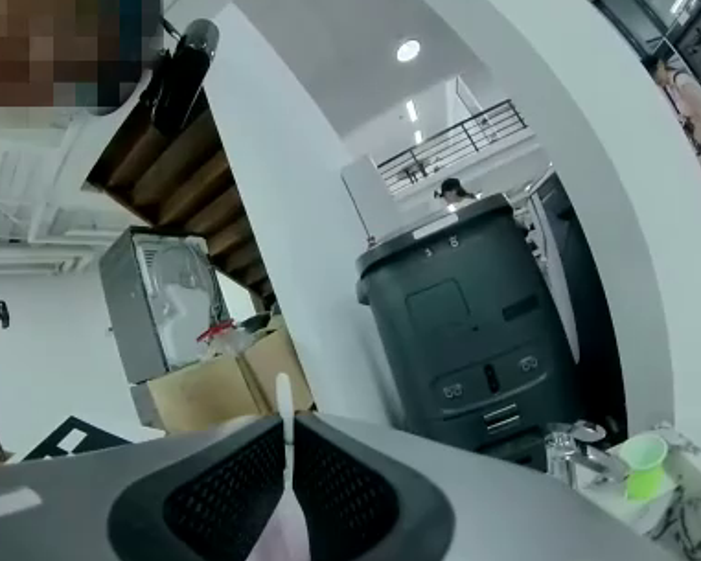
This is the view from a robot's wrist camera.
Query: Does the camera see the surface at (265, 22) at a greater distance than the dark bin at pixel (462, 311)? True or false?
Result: True
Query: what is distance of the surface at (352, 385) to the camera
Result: About 93.6 cm
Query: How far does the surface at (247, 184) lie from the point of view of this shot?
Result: About 87.5 cm
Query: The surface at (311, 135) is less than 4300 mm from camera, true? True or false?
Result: True
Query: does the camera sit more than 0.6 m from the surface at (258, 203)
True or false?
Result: True
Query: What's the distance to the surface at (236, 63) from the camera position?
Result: About 113.3 cm
